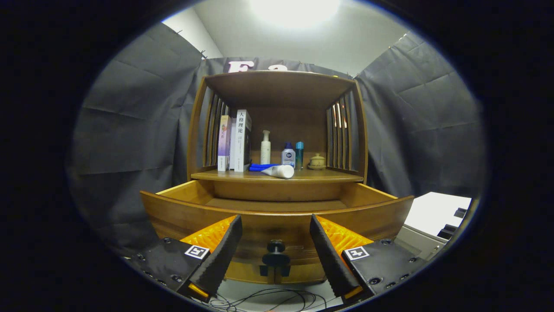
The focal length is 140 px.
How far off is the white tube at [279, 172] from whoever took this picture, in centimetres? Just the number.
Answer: 39.1
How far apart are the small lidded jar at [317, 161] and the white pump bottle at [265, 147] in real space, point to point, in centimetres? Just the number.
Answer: 24.3
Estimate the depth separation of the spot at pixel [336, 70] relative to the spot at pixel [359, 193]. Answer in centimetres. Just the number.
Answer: 113.3
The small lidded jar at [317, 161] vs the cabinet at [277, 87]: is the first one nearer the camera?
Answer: No.
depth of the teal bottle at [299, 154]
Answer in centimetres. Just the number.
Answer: 62.9
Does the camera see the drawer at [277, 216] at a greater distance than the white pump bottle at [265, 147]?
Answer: No.
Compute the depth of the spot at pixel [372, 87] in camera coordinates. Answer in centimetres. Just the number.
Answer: 108.4
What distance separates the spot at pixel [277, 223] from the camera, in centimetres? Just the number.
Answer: 16.4
